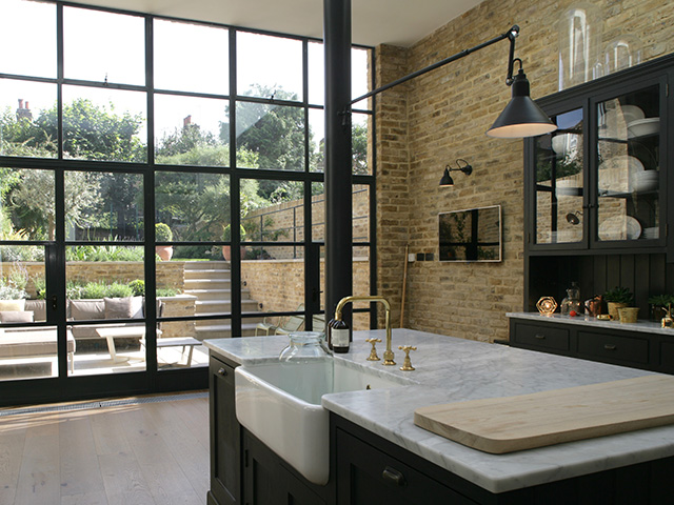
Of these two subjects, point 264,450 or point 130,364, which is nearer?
point 264,450

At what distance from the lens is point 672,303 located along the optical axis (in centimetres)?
356

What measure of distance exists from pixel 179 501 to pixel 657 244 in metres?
3.17

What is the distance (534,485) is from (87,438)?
399 centimetres

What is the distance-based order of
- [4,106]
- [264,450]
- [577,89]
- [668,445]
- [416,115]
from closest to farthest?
1. [668,445]
2. [264,450]
3. [577,89]
4. [4,106]
5. [416,115]

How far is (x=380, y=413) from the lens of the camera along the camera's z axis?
1.46 m

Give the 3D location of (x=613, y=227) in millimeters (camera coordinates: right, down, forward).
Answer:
(1808, -162, 3699)

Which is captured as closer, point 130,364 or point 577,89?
point 577,89

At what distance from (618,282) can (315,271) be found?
3143mm

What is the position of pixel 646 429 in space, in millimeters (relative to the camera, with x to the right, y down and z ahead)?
(727, 417, 1330)

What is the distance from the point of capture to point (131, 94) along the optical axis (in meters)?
5.62

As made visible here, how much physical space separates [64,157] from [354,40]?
328 centimetres

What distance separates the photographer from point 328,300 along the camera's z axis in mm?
3180

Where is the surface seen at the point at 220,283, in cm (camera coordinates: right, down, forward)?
(-121, 32, 590)

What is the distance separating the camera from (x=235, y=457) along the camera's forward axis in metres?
2.56

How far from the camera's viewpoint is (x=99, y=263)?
17.9 ft

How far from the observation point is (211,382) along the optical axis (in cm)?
301

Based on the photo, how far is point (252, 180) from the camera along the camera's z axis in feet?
19.9

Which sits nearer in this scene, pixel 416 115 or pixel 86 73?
pixel 86 73

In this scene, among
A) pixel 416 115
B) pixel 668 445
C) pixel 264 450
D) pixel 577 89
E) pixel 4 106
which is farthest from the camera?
pixel 416 115

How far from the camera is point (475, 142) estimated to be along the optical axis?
18.0ft

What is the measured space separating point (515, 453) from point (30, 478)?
339cm

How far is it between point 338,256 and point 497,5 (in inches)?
137
